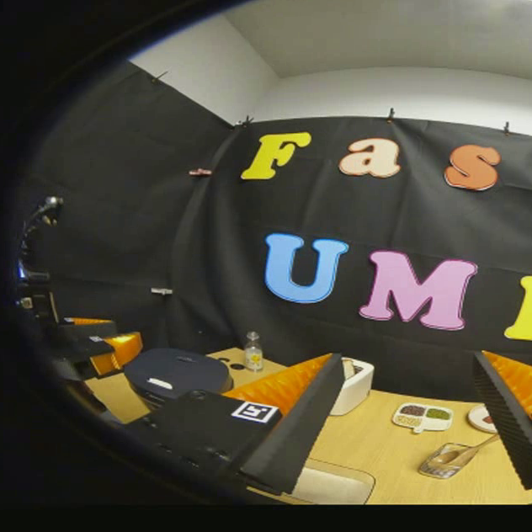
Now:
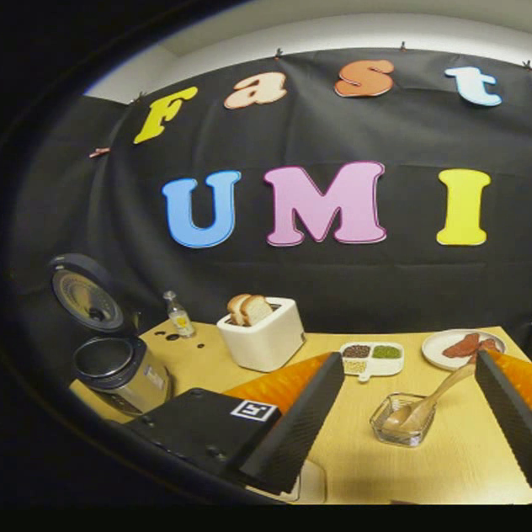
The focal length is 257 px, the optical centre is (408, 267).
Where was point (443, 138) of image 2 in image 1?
[531, 242]
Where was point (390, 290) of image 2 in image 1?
[456, 370]
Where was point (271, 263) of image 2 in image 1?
[356, 328]
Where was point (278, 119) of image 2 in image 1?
[390, 199]
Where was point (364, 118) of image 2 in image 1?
[467, 212]
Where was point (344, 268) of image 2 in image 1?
[420, 345]
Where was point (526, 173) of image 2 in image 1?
out of view
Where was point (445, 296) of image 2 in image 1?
hidden
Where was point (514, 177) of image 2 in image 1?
out of view
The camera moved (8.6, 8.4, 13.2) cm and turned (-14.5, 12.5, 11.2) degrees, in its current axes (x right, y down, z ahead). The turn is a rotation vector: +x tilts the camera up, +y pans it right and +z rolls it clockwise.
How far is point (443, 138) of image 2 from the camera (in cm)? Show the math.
In image 1: (531, 242)
Lens distortion: too large to triangulate
Depth by eye ≈ 63.6 cm
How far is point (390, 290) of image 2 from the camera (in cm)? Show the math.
In image 1: (456, 370)
Lens distortion: too large to triangulate
Depth by eye ≈ 74.0 cm
